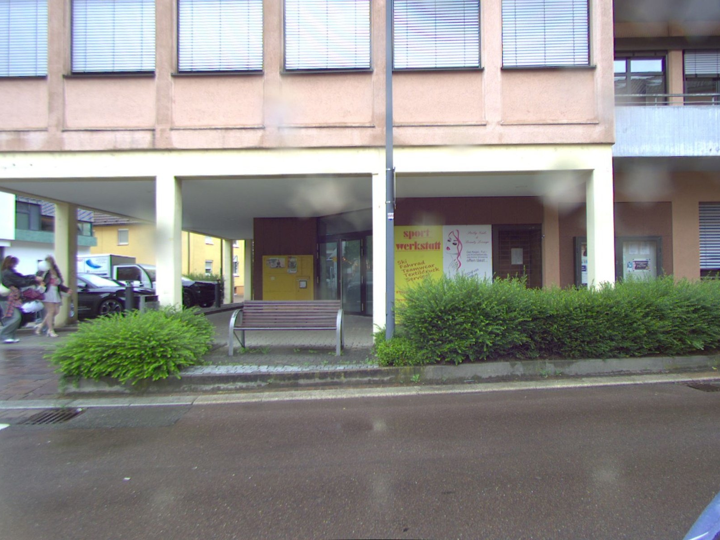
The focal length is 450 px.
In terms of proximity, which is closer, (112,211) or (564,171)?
(564,171)

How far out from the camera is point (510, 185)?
9562 mm

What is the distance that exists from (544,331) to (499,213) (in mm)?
4467

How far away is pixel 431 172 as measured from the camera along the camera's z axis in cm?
814

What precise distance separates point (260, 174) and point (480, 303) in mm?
4609

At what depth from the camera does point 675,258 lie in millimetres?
10239

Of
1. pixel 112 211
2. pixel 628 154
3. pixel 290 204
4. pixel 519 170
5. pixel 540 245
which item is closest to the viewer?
pixel 519 170

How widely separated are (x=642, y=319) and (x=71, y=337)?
805cm

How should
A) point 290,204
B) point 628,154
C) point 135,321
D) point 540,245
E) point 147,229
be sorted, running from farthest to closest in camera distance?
point 147,229
point 290,204
point 540,245
point 628,154
point 135,321

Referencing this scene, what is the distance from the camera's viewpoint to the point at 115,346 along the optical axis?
5927 millimetres

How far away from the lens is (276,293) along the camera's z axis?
14.2 m

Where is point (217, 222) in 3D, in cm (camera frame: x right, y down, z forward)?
(-503, -159, 1603)

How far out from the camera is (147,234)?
3940 centimetres

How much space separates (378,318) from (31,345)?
21.7 feet

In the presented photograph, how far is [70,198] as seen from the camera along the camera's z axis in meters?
10.9

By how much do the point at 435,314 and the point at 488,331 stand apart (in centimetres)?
82

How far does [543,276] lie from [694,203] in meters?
3.90

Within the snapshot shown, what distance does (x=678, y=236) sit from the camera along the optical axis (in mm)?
10239

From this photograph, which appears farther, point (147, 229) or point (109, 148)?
point (147, 229)

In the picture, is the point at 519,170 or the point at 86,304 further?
the point at 86,304

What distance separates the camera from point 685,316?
22.1ft

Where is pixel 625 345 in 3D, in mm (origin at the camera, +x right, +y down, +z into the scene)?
(4164, 1140, 6817)

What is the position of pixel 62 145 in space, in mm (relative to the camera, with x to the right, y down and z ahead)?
(-5430, -2203, 8432)
